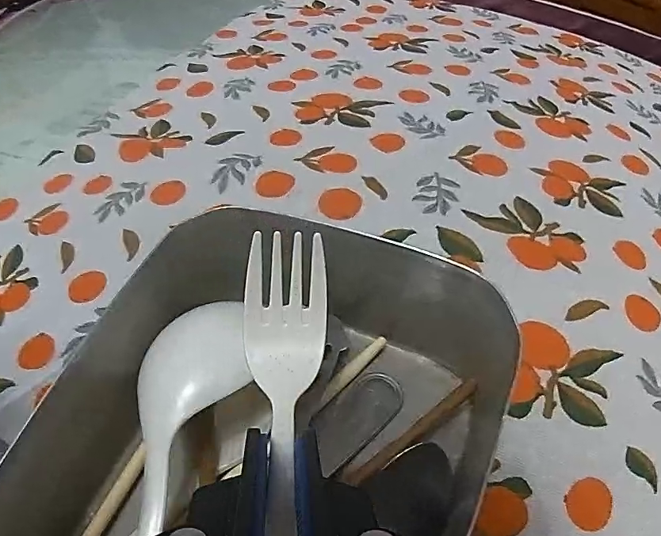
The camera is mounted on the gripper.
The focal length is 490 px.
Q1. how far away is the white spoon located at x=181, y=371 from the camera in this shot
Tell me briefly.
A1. The white spoon located at x=181, y=371 lies at roughly 13.9cm from the camera.

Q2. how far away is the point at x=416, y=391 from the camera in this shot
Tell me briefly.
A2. The point at x=416, y=391 lies at roughly 17.7cm from the camera.

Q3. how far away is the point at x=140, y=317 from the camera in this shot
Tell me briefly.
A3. The point at x=140, y=317 lies at roughly 15.9cm from the camera.

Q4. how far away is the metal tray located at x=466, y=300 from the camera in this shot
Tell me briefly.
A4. The metal tray located at x=466, y=300 lies at roughly 15.3cm from the camera.

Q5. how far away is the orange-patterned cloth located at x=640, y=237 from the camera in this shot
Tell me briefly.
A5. The orange-patterned cloth located at x=640, y=237 lies at roughly 23.9cm from the camera.

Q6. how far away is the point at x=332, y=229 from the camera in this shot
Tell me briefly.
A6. The point at x=332, y=229 lies at roughly 16.3cm from the camera.

